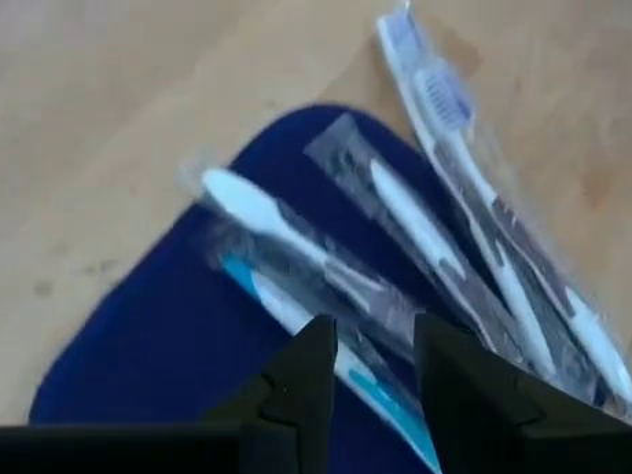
(1) For alignment with the toothbrush at (286, 309), is a rightward move of the end effector required? (Y/N)
Solution: N
(2) how far till the fingertips are even with the toothbrush at (286, 309)
Solution: 0.044 m
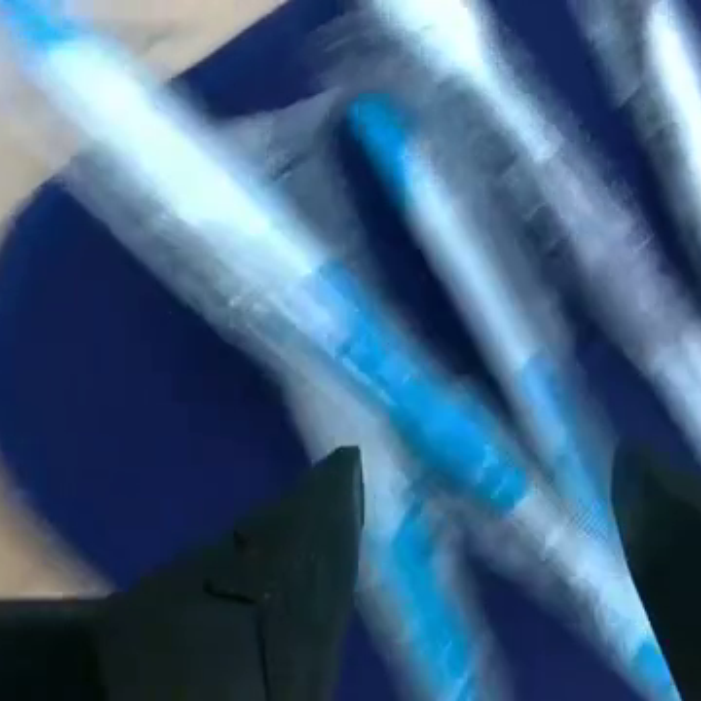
(3) For alignment with the toothbrush at (639, 300), is a rightward move of the end effector required? (Y/N)
Solution: Y
(4) how far till the fingertips are even with the toothbrush at (639, 300)
Solution: 0.040 m
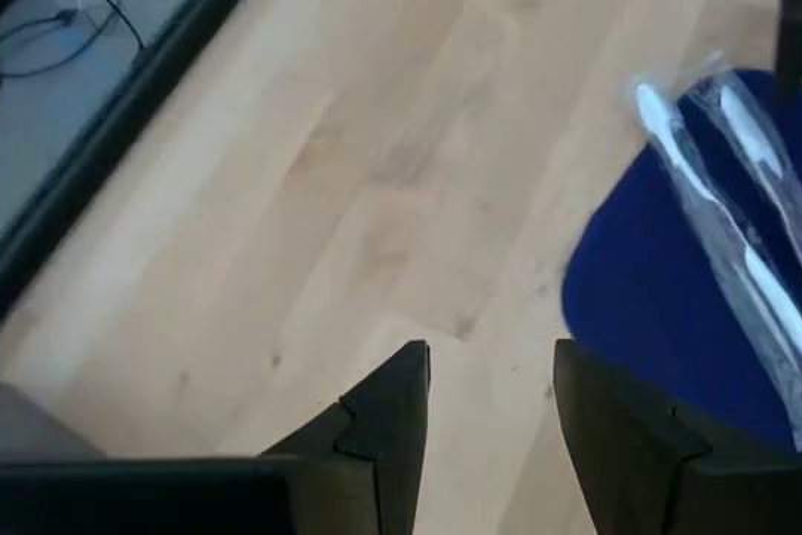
(5) For alignment with the toothbrush at (663, 121), is a rightward move of the end effector required? (Y/N)
Solution: Y
(6) how far till the fingertips are even with the toothbrush at (663, 121)
Solution: 0.178 m
